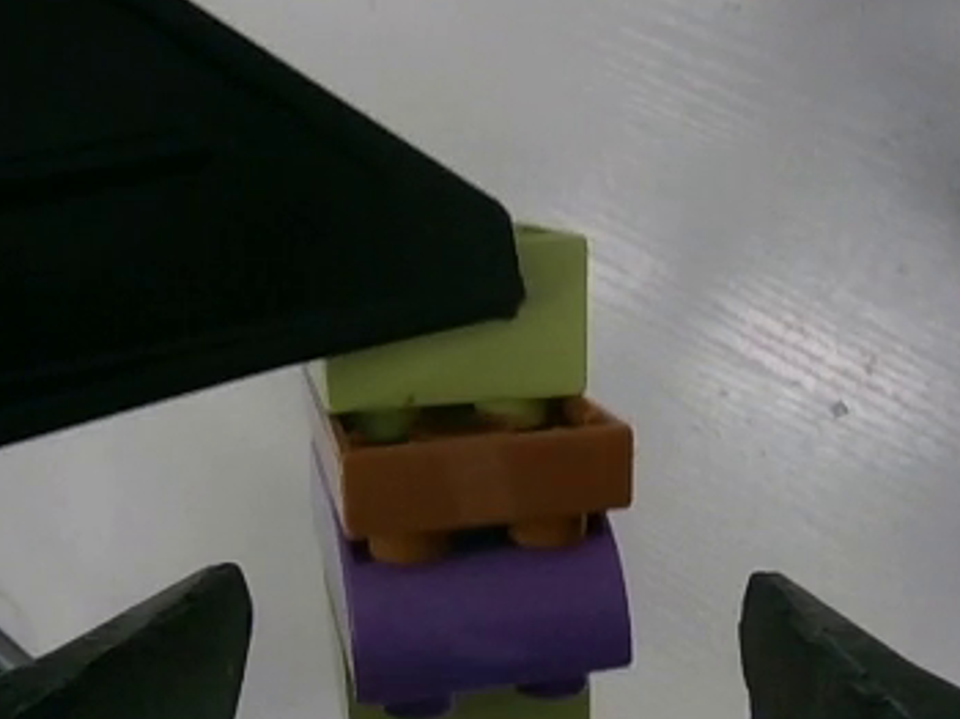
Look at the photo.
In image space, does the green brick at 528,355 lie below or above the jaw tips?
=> above
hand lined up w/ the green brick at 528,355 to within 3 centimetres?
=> no
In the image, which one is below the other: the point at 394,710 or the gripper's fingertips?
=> the point at 394,710
